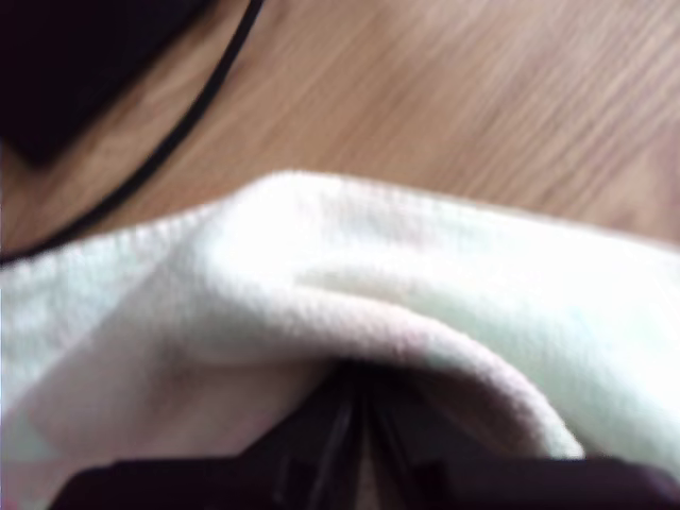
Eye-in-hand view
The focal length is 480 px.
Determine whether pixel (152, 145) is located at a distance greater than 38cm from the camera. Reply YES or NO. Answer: NO.
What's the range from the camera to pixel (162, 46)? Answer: Approximately 16.8cm.
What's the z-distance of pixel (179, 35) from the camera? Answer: Approximately 17.1cm.
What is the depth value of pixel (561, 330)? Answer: Approximately 12.4cm.
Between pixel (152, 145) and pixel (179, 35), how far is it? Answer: Approximately 4.2cm.
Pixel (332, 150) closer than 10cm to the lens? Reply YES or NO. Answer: NO.
